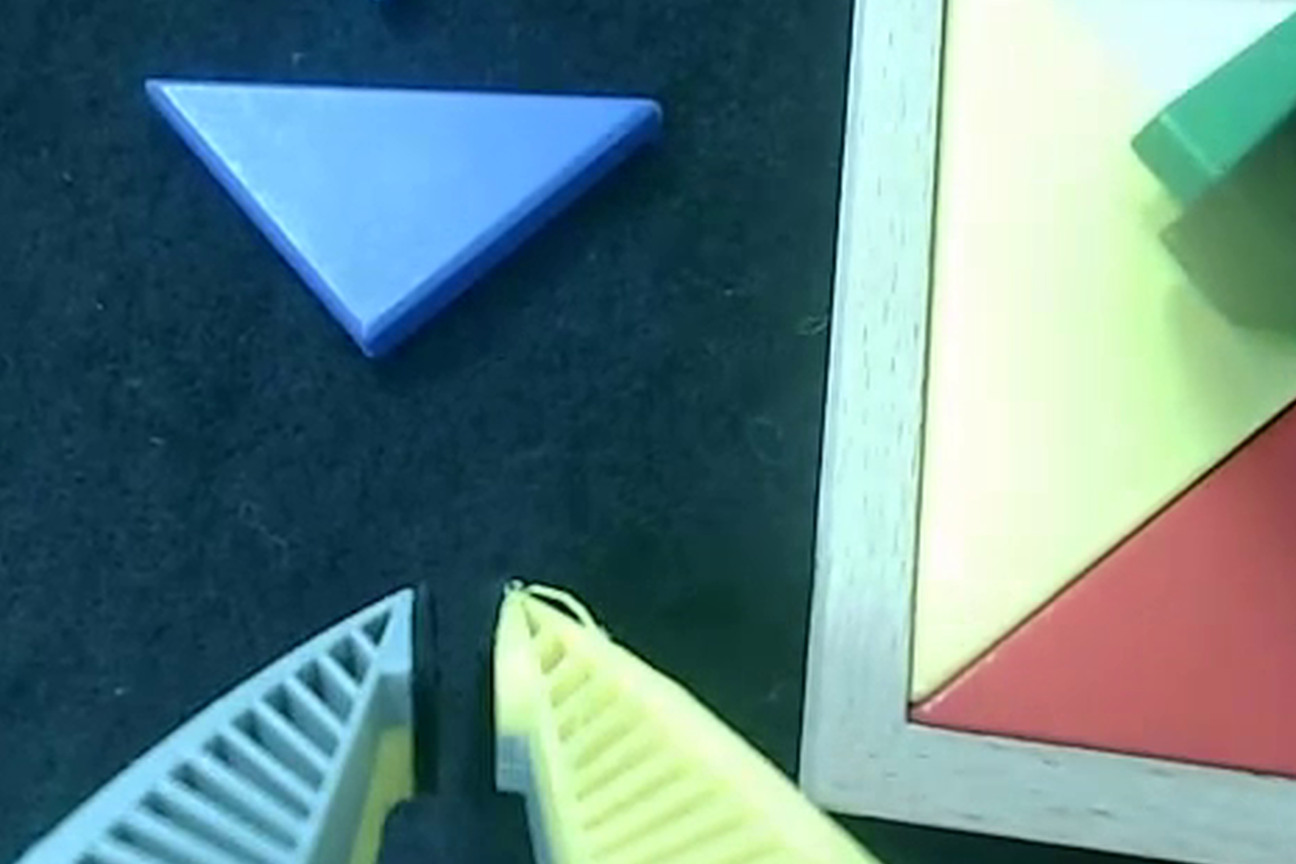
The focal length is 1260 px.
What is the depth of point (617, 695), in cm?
10.9
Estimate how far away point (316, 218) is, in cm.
15.4
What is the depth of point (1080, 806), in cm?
13.6
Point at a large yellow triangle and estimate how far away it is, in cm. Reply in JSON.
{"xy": [1074, 416], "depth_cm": 14.5}
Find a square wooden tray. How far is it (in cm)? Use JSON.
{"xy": [857, 475], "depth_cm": 14.6}
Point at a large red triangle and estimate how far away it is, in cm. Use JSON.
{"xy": [1219, 642], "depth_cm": 13.8}
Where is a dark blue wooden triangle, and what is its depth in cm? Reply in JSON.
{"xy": [397, 193], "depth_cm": 15.4}
